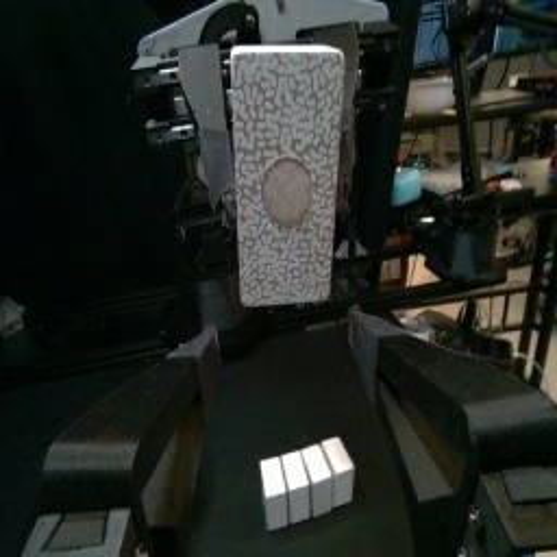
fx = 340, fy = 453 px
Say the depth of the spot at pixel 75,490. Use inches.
2.7
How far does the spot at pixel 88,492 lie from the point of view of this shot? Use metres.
0.069
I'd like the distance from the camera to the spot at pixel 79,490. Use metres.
0.069
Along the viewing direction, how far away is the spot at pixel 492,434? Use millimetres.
71
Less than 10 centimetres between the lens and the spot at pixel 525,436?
Yes
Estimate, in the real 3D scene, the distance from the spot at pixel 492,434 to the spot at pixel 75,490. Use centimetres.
8.7
